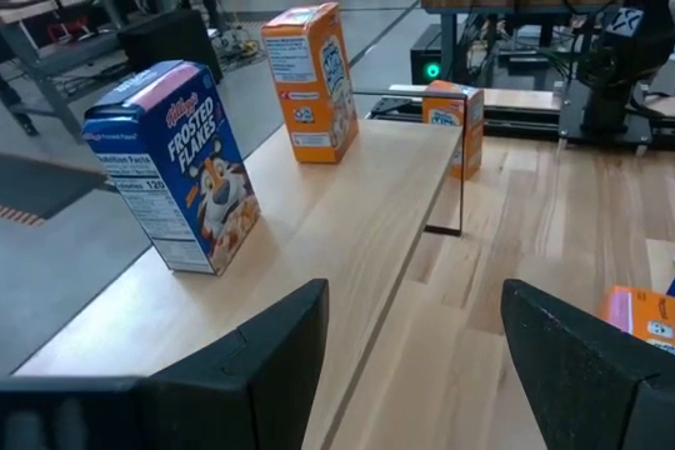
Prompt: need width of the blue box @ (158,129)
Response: 7.9 cm or so.

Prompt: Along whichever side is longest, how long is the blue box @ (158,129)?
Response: I make the blue box @ (158,129) about 12.4 cm.

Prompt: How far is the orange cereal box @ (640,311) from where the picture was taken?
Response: The depth is 24.9 cm.

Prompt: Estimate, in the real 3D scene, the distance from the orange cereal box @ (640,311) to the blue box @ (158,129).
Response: Best guess: 30.2 cm.

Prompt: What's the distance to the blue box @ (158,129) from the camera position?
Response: Maybe 21.7 cm.

